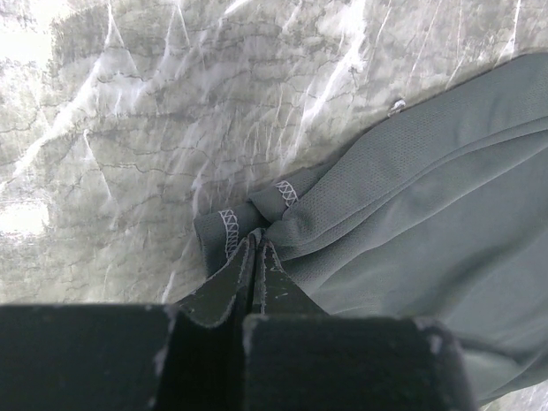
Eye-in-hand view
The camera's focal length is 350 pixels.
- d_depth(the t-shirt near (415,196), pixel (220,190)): 39 mm
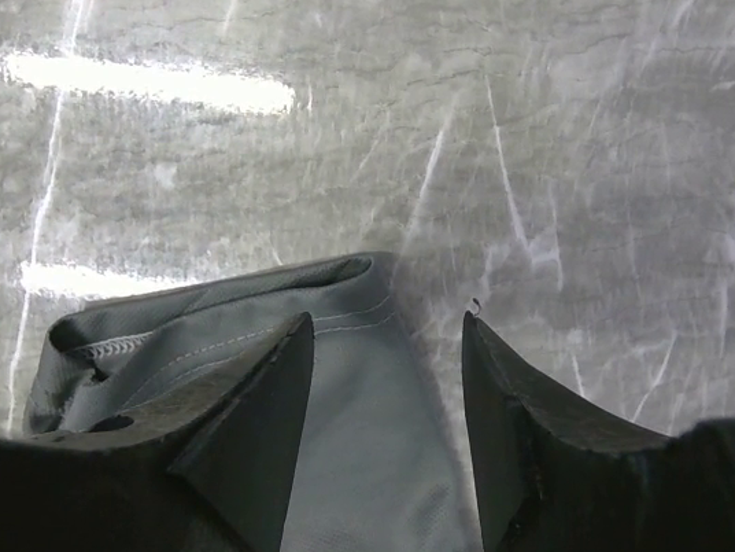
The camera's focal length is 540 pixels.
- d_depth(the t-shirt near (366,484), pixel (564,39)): 57 mm
